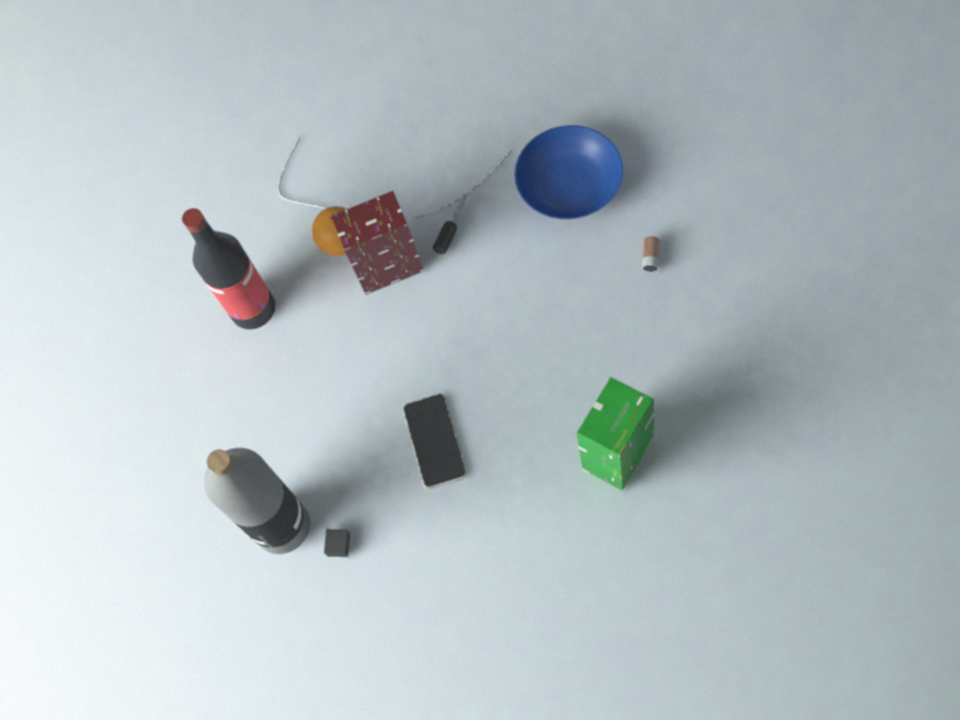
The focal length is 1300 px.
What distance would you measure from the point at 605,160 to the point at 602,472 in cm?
53.2

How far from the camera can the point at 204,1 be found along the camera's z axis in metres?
2.342

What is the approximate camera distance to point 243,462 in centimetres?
169.5

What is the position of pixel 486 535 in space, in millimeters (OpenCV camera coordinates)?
(9, 256, 1899)

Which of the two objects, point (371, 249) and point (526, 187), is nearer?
point (371, 249)

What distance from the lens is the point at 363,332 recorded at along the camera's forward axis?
80.68 inches

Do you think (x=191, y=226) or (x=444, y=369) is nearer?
(x=191, y=226)

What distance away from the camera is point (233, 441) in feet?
6.576

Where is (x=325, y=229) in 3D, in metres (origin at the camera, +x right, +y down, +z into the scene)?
(-0.243, -0.205, 2.048)

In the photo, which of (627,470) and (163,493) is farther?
(163,493)

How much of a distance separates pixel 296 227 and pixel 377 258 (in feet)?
0.715

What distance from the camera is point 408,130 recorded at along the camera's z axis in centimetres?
218.4

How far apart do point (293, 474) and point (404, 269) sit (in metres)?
0.363

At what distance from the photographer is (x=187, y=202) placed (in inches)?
85.90

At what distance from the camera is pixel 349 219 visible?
194.7 cm

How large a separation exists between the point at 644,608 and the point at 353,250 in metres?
0.671

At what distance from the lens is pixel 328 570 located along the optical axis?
190.7cm
